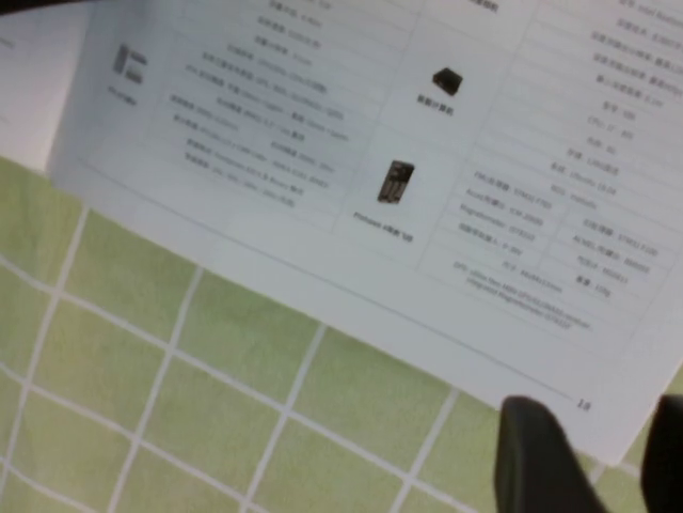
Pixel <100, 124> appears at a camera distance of 221 millimeters.
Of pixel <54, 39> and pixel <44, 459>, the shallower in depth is pixel <54, 39>.
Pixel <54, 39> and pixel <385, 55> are 111 millimeters apart.
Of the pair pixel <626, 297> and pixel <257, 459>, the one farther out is pixel <257, 459>.
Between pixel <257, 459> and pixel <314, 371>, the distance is 44 millimeters.
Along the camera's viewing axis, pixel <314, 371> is 225 millimeters out.
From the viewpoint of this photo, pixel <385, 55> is 194 millimeters away.
